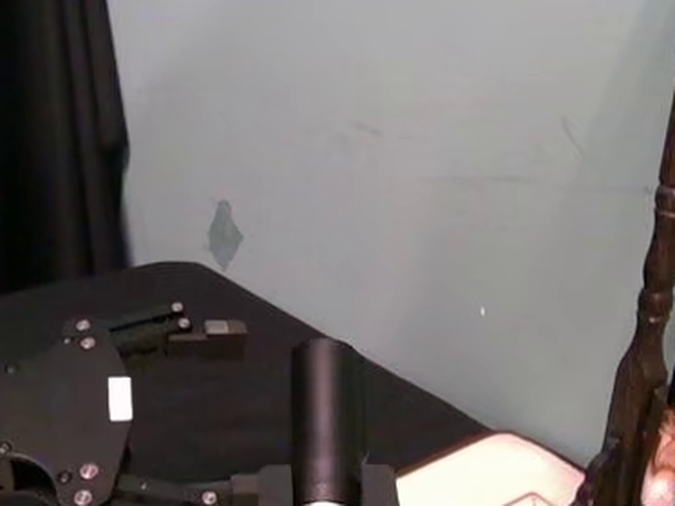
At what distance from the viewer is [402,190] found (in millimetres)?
524

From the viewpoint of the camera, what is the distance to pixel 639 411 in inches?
10.94

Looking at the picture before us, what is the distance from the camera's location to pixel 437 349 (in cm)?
52.3

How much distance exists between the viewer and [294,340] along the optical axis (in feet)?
1.986

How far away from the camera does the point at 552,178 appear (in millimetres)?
427

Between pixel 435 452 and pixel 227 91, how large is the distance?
0.386m

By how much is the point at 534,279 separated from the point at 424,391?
0.439ft

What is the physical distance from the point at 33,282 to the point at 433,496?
639mm

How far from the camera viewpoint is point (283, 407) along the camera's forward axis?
0.510m

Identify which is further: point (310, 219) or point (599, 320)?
point (310, 219)

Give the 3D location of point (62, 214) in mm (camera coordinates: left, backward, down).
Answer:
(323, -817, -46)

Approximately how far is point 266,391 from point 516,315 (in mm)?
191

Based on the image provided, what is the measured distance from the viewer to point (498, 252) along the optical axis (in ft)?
1.532

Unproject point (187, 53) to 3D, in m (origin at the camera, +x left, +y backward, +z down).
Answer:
(0.150, -0.705, -0.200)

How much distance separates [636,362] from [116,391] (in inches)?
7.84

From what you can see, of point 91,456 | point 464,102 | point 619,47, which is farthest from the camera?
point 464,102

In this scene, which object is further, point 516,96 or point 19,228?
point 19,228

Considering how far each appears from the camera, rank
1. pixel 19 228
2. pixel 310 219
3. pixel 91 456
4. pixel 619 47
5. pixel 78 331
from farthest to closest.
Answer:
pixel 19 228 → pixel 310 219 → pixel 619 47 → pixel 78 331 → pixel 91 456

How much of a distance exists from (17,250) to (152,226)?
174mm

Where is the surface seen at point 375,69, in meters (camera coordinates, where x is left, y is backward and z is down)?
(-0.027, -0.519, -0.133)

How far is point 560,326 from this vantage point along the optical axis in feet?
1.441

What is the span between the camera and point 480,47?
448 mm
